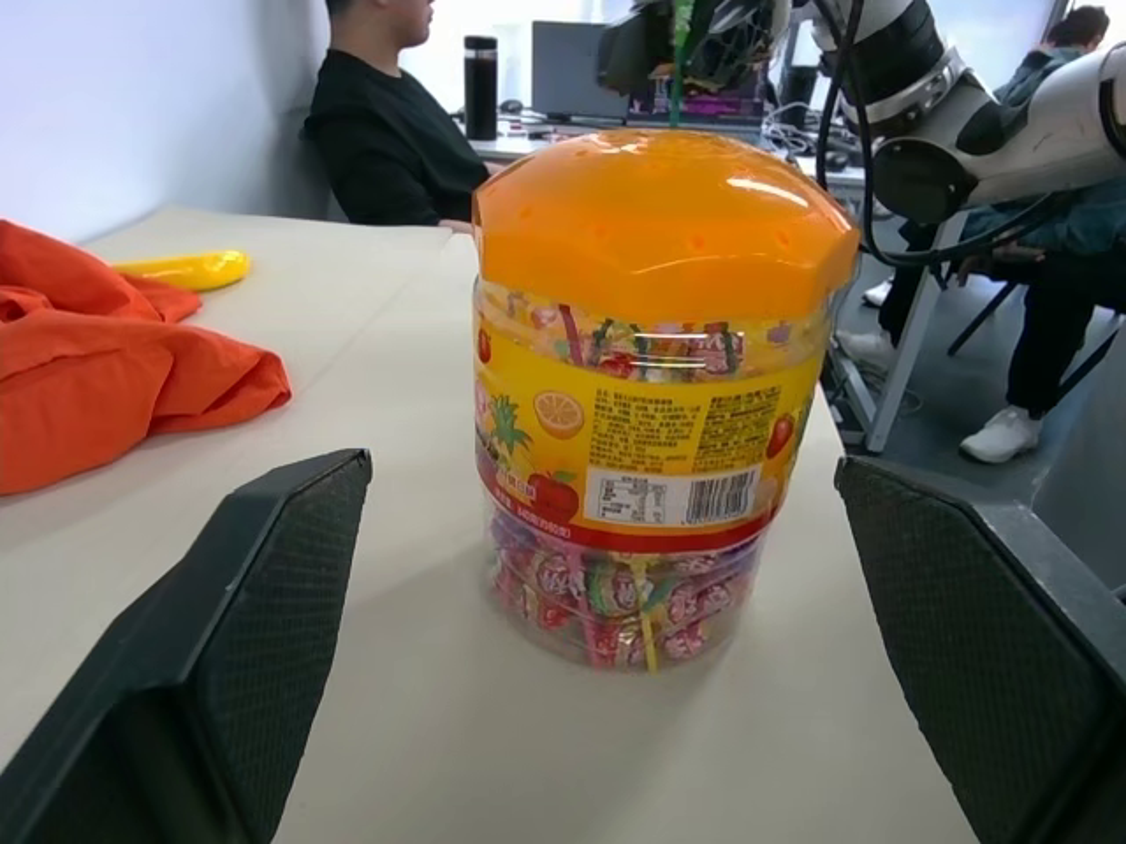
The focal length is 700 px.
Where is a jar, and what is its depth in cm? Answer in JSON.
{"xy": [653, 405], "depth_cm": 20.8}
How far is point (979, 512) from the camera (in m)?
0.072
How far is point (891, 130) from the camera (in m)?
0.418
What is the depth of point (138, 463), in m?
0.383
